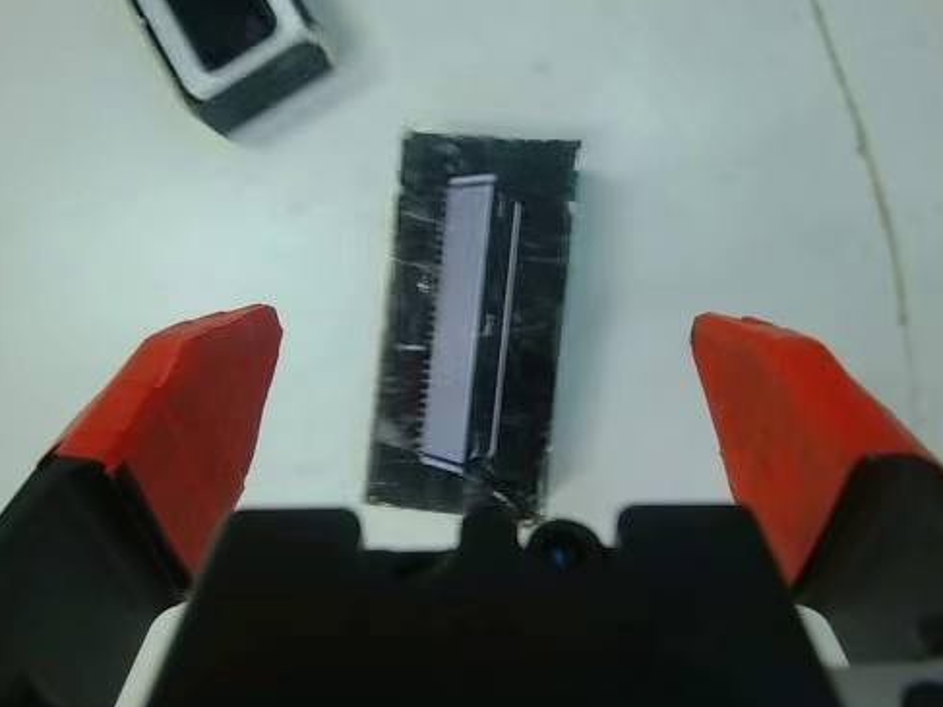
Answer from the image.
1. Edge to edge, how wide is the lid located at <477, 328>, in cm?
Approximately 5.5 centimeters.
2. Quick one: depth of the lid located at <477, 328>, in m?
Somewhere near 0.174 meters.
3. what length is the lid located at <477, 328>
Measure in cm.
Roughly 11.4 centimeters.
